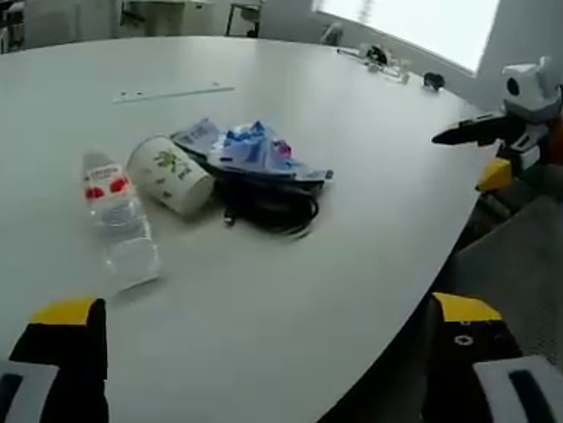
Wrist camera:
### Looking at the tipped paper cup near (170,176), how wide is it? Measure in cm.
Best guess: 7 centimeters.

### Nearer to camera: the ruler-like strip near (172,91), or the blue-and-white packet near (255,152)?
The blue-and-white packet.

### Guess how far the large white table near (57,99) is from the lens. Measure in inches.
Close to 19 inches.

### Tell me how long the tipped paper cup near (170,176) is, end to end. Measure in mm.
About 97 millimeters.

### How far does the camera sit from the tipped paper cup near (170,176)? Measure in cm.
The camera is 30 centimeters from the tipped paper cup near (170,176).

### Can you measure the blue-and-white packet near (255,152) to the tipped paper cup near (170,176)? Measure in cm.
approx 10 centimeters

